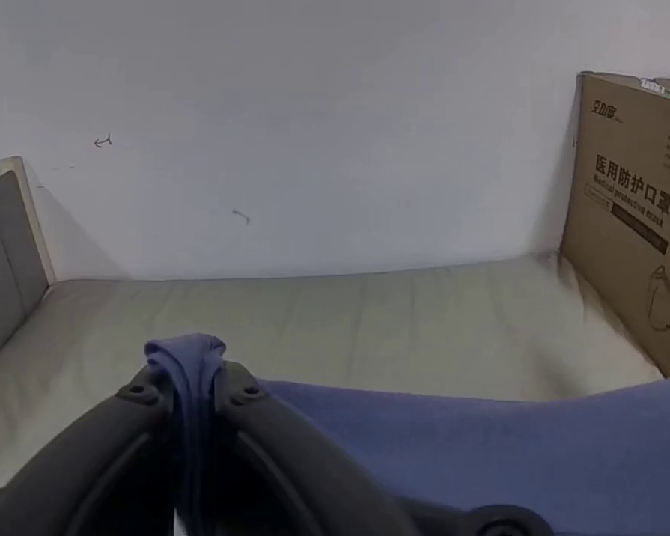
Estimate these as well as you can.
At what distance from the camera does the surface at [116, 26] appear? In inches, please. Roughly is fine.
Maybe 31 in.
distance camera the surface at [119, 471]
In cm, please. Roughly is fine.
It's roughly 6 cm from the lens.
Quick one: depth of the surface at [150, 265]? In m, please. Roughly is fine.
The camera is 1.11 m from the surface at [150, 265].
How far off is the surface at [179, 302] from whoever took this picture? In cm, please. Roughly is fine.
Its depth is about 102 cm.
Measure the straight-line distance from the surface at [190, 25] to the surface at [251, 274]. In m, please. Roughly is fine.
approx 0.66 m
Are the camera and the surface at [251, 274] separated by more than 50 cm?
Yes
